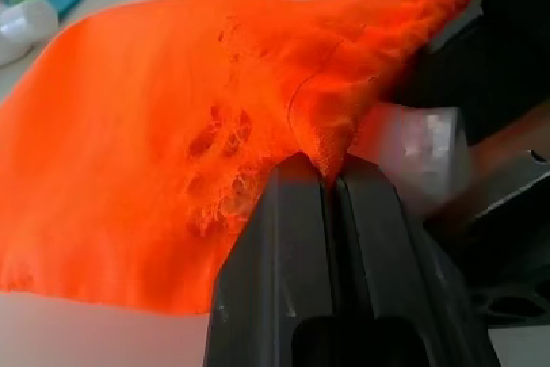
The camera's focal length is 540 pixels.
**Question:** Give your best guess for how wide the cap near (29, 23) is.
**Answer:** approximately 27 mm

**Question:** How long is the cap near (29, 23) from one end to the other?
**Answer:** approximately 40 mm

**Question:** What distance is the cap near (29, 23) from the camera at?
**Answer:** approximately 357 mm

